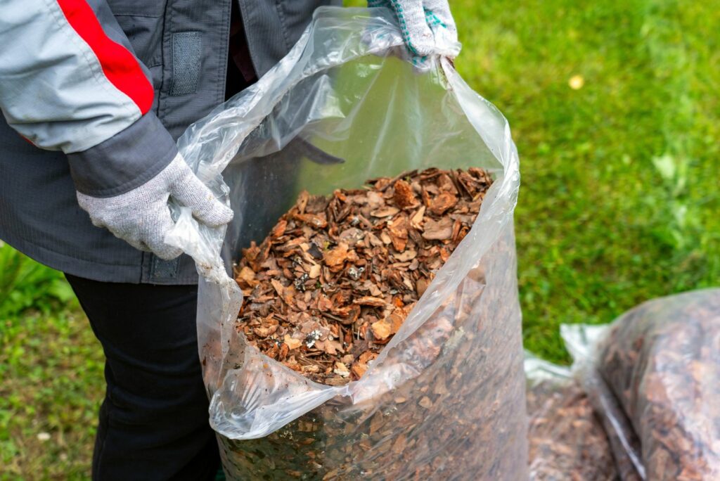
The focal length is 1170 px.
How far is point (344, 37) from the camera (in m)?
1.39
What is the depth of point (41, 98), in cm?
112.6
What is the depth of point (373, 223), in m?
1.41
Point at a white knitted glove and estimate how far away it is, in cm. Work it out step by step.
Position in the image: (153, 208)
Edge pixels: (91, 219), (216, 200)
Apparent span = √((216 - 91)² + (219 - 200)²) = 126 px
Real span ≈ 13.0 cm
Depth = focal length · real span / apparent span = 1170 · 13.0 / 126 = 120.7 cm
